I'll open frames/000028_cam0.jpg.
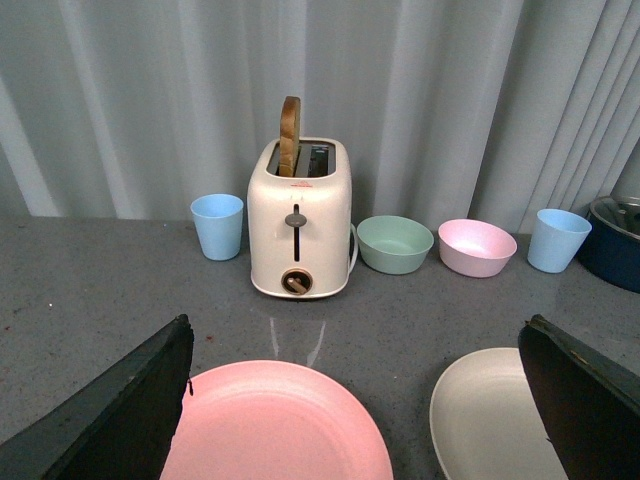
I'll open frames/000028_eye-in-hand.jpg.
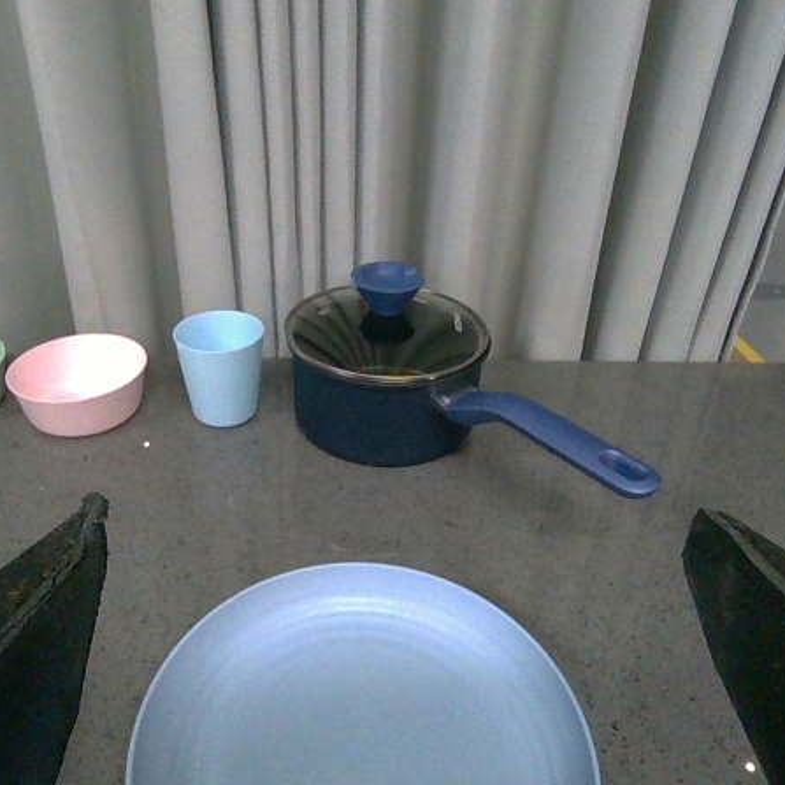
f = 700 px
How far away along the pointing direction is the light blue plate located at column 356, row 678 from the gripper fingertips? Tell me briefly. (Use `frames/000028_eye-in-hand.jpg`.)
Something like 170 mm.
